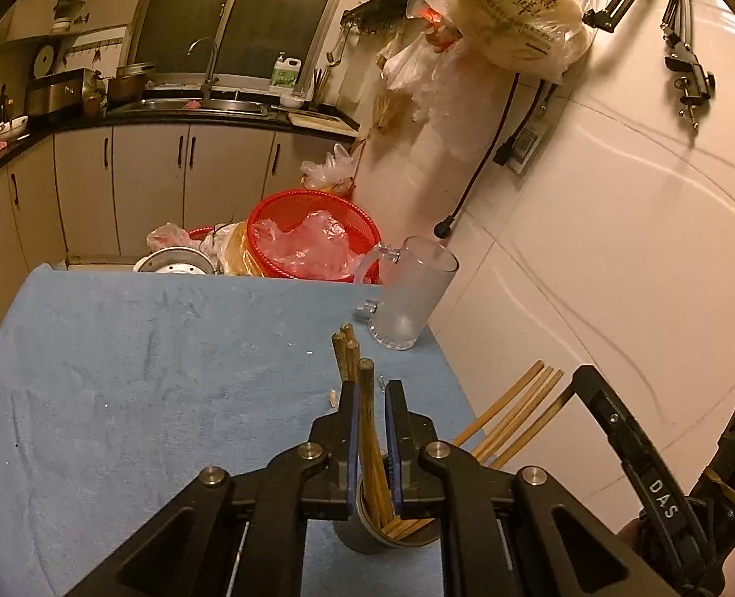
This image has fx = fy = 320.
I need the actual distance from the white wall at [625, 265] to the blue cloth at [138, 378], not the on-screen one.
approximately 60.5 cm

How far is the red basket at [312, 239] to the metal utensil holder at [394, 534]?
approximately 59.7 cm

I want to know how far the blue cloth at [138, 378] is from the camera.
approximately 27.7 cm

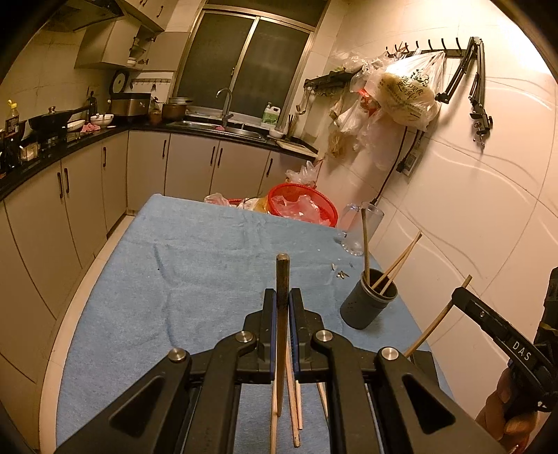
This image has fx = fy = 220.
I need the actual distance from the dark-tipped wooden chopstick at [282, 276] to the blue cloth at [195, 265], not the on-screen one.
approximately 32.2 cm

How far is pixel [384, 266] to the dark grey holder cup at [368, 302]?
approximately 45.1 cm

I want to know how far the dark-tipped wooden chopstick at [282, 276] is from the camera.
approximately 11.4 cm

